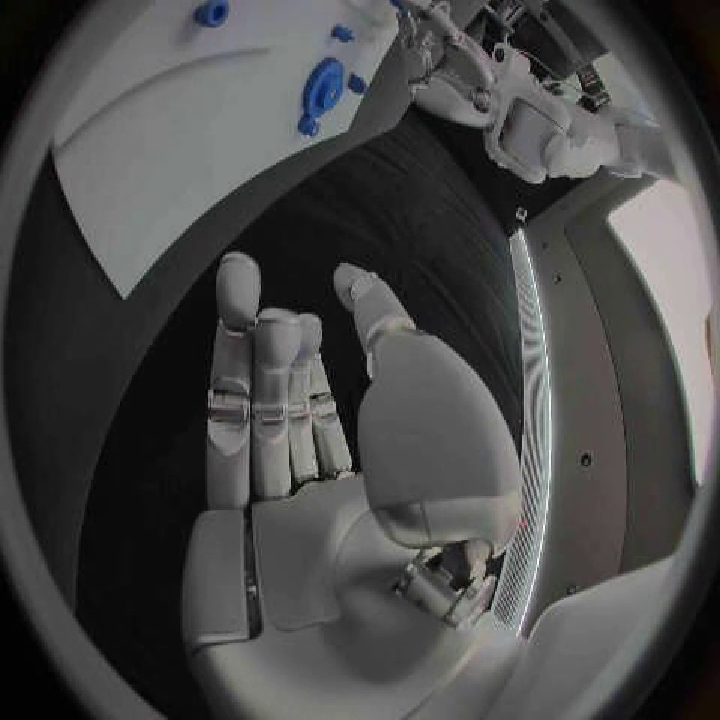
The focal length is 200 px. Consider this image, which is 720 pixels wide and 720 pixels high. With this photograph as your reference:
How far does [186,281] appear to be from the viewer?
0.579 feet

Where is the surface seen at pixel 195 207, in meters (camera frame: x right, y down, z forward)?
(-0.137, -0.105, 0.125)

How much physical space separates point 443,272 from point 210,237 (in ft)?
3.591

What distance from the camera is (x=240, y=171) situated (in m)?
0.148

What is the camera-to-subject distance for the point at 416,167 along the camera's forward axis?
1259 mm

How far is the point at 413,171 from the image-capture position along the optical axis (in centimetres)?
121.2

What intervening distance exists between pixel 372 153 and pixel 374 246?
0.704m

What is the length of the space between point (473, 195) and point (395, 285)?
193.3 centimetres

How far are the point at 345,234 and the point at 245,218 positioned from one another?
621mm

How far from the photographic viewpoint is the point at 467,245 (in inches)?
50.13

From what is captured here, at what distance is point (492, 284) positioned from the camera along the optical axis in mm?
1324

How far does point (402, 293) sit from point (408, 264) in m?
0.160

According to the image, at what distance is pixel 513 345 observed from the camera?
124.6 cm

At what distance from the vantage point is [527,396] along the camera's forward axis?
3.666 feet

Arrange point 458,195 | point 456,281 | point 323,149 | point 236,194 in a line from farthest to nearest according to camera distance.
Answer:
point 458,195
point 456,281
point 323,149
point 236,194

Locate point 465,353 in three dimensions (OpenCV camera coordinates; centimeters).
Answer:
(55.3, -2.1, 91.4)

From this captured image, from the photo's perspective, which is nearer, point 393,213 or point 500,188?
point 393,213

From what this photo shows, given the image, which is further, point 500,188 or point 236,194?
point 500,188

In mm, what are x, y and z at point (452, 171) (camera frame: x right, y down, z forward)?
(1039, -1582, 1649)

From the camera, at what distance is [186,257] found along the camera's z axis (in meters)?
0.158

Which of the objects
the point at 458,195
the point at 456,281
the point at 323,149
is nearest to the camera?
the point at 323,149

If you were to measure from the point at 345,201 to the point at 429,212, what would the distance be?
643mm

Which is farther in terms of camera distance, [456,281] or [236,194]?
[456,281]
